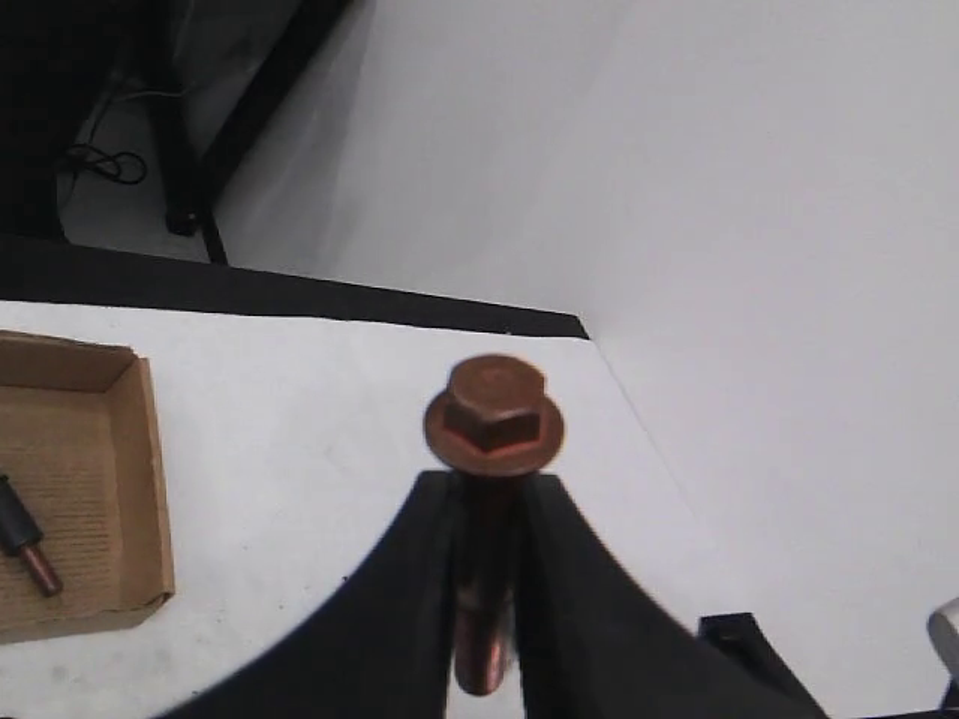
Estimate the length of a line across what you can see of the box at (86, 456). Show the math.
Physical size ≈ 15.7 cm
Edges: (86, 345), (86, 631)
Size in pixels = 631 - 345 = 286 px
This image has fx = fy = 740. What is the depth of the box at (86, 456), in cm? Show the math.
Distance from the camera = focal length * physical size / size in pixels = 740 * 15.7 / 286 = 40.6 cm
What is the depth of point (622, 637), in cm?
7.3
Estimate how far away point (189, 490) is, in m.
0.458
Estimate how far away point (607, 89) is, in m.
0.896
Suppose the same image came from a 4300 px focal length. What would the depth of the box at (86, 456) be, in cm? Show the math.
Distance from the camera = focal length * physical size / size in pixels = 4300 * 15.7 / 286 = 236.0 cm
